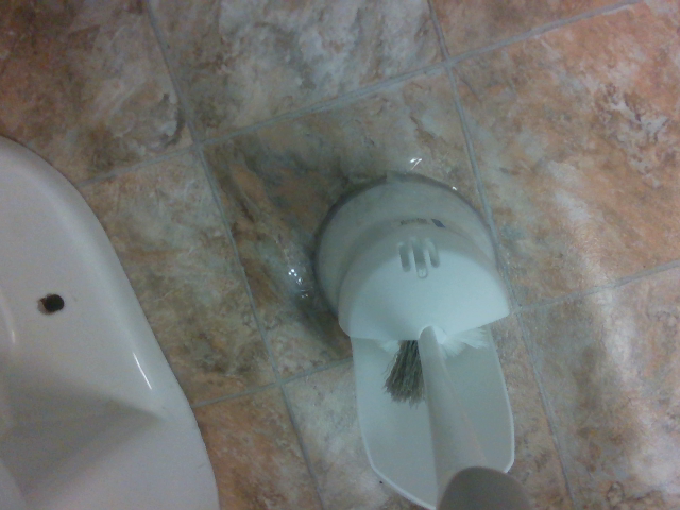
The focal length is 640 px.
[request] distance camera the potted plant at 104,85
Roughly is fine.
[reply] I don't see a potted plant.
[request] Where in the image do you see the tile floor, and how far from the camera (in millimetres)?
[reply] 595,128, 474 mm
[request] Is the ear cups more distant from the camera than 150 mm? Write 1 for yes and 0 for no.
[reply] I can't see the ear cups here.
[request] what depth is the white holder at
Roughly is fine.
[reply] 332 mm
[request] dist the spot at 267,375 to the spot at 491,412? Roughly is fine.
[reply] 200 mm
[request] Depth to the spot at 628,494, please. Roughly is fine.
[reply] 526 mm
